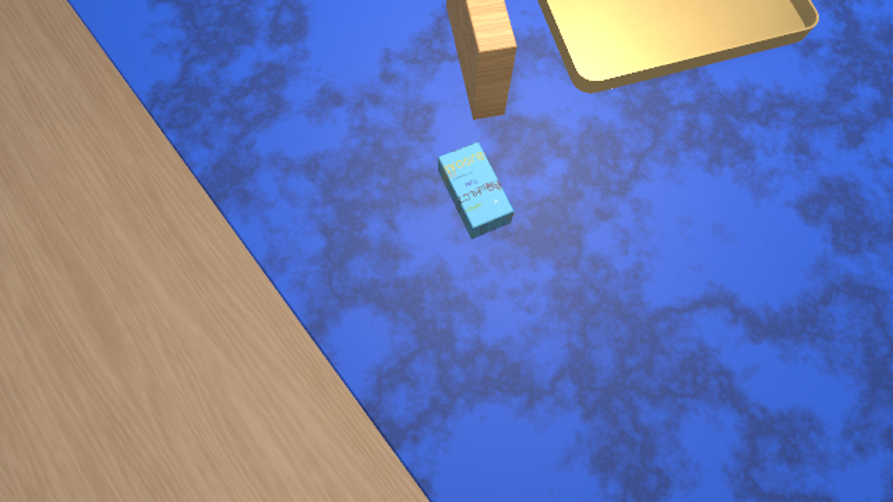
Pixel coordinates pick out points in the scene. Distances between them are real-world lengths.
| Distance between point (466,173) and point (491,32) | 103 mm |
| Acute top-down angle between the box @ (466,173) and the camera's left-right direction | 66° |
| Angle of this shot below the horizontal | 71° |
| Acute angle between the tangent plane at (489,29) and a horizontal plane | 0° |
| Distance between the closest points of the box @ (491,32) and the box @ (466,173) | 35 mm |
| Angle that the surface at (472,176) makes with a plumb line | 90° |
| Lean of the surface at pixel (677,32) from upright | 90° |
